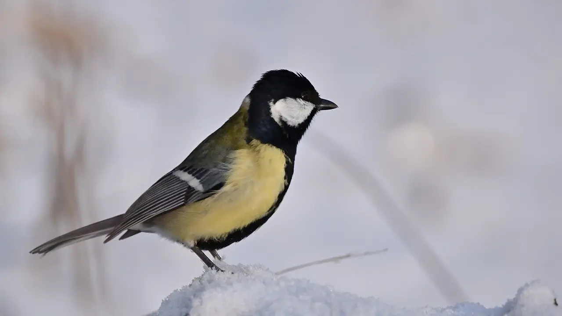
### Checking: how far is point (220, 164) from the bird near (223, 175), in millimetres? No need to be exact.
6

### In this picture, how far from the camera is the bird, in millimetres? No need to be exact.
297

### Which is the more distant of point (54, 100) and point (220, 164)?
point (54, 100)

